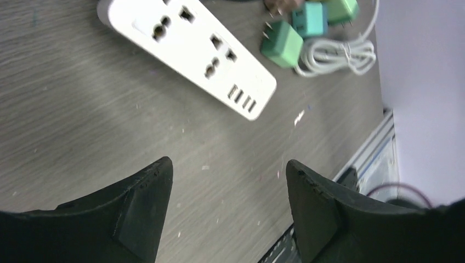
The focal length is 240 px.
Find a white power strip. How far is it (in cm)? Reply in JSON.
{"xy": [173, 27], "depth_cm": 15.4}
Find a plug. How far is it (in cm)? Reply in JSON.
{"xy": [283, 41], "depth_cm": 27.2}
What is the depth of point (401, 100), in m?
0.535
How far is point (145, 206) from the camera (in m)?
0.100
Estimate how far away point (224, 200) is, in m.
0.285
